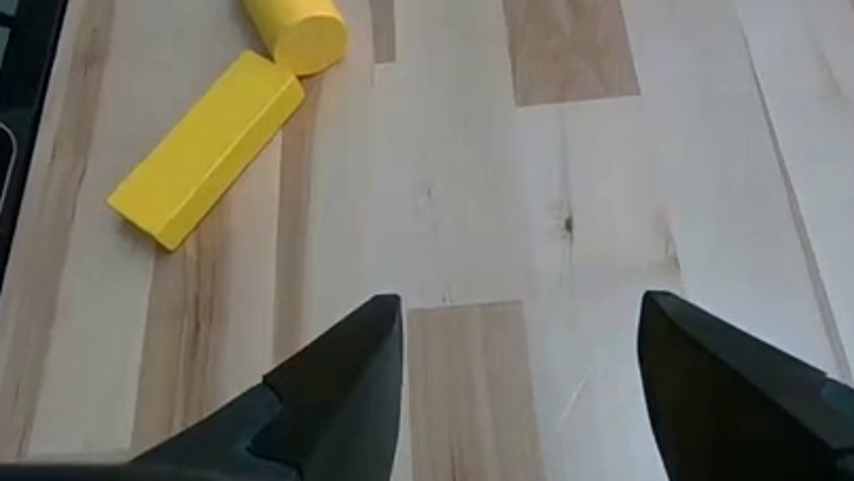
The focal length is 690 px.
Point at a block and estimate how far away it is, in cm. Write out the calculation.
Pixel: (176, 183)
Endpoints: (138, 227), (279, 66)
Apparent size = sqrt((279 - 138)^2 + (227 - 66)^2) = 214 px
Actual size: about 7.5 cm
Depth = focal length * actual size / apparent size = 690 * 7.5 / 214 = 24.2 cm
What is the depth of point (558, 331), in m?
0.216
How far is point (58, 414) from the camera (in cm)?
21.5
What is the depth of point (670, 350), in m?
0.091
